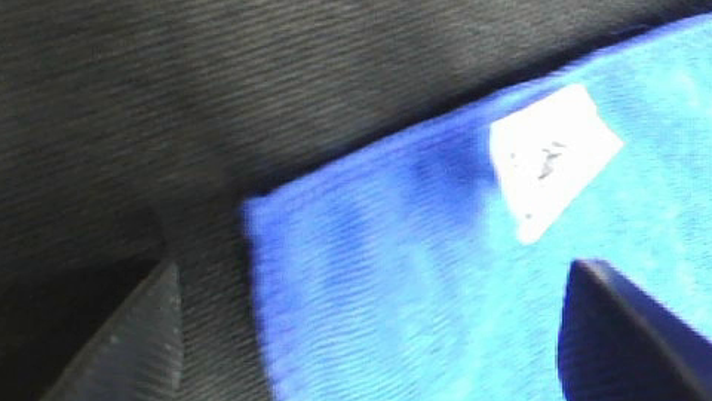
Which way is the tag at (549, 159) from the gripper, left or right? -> Right.
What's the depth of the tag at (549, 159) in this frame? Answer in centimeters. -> 15.1 centimetres.
